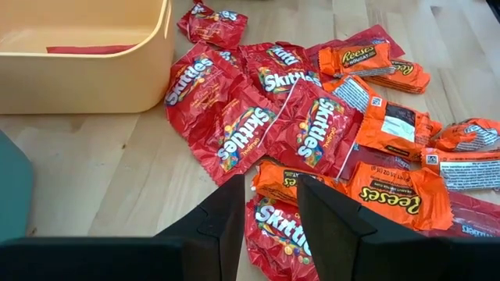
If the yellow bin near (52,83) were picked up and set down at the red candy packet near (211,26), it would have traveled across the image to the right.
In image terms, the vertical direction the yellow bin near (52,83) must move to reach the red candy packet is up.
toward the yellow bin near (52,83), the camera-relative depth direction for the red candy packet: closer
